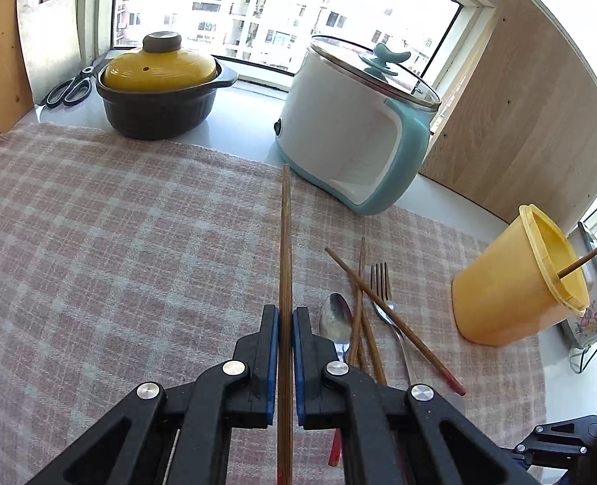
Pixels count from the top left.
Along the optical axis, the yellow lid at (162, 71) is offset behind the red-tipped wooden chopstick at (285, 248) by 81 mm.
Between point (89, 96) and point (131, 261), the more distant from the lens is point (89, 96).
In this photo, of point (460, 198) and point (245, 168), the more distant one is point (460, 198).
